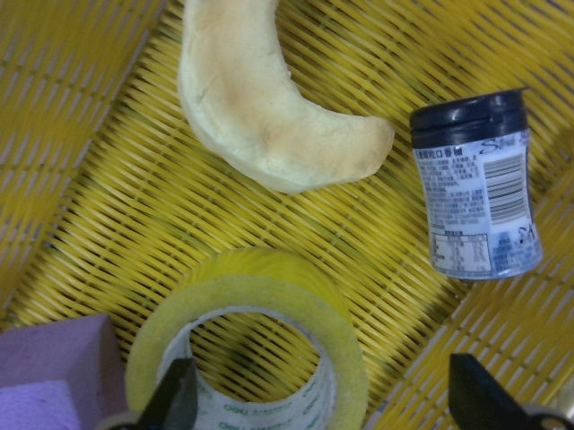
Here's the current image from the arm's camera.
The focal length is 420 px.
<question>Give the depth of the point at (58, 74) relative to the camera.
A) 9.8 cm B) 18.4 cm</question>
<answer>B)</answer>
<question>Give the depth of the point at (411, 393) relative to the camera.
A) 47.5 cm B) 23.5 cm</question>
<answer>B)</answer>
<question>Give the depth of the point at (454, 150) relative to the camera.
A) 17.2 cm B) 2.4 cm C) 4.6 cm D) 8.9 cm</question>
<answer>A)</answer>
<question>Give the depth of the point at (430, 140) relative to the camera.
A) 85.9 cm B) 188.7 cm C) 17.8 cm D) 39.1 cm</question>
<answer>C)</answer>
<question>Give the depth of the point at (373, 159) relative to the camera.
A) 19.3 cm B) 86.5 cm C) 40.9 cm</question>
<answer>A)</answer>
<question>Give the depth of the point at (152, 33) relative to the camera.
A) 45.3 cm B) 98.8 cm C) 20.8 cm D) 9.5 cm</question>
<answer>C)</answer>
